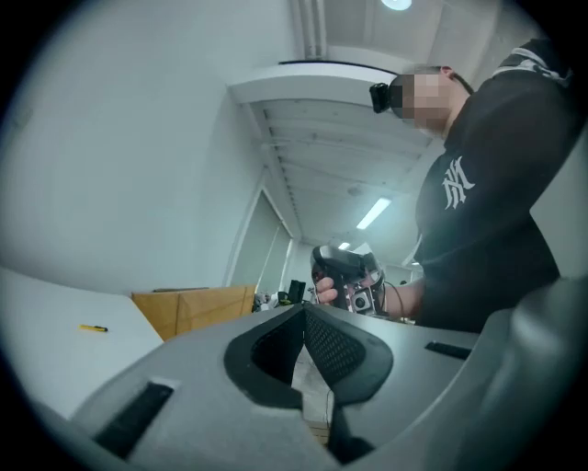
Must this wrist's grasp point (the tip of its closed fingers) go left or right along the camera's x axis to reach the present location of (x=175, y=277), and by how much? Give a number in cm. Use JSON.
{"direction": "left", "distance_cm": 90.5}

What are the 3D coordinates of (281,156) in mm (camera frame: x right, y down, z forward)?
(-217, -1131, 1847)

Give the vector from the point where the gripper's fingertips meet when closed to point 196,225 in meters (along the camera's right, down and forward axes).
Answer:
(-0.806, -0.126, 0.853)

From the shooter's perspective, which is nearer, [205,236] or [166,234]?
[166,234]

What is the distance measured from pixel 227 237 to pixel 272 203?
131.2 cm

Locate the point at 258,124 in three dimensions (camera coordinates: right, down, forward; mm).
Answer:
(-398, -1158, 1204)

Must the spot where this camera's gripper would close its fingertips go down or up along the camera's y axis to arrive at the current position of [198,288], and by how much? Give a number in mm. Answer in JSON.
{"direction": "down", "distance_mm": 435}

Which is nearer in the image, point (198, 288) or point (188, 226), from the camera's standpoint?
point (188, 226)

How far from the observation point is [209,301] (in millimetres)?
1104

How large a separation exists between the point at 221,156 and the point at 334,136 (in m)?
1.204

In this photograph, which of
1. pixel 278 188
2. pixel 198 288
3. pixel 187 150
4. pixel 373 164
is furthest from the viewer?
pixel 278 188

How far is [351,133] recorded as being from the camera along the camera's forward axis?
1250mm

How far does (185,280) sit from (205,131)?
116.8cm

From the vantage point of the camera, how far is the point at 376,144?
1.269 metres

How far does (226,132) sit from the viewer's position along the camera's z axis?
3.245 ft

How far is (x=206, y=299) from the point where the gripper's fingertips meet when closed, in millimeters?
1364

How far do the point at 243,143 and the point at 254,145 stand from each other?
8.19 inches

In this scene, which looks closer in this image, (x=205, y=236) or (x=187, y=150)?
(x=187, y=150)

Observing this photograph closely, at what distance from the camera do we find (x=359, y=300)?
0.209m

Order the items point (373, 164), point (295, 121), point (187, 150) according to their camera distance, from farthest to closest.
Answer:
1. point (373, 164)
2. point (295, 121)
3. point (187, 150)

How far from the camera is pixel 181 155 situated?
68.0 cm

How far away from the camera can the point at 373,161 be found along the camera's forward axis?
1.484 meters

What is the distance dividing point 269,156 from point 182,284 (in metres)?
1.678

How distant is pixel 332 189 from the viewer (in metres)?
2.221

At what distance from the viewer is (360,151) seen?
142.0 cm

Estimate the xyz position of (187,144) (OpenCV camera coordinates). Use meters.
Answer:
(-0.735, -0.610, 0.697)

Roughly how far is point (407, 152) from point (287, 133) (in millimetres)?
1422
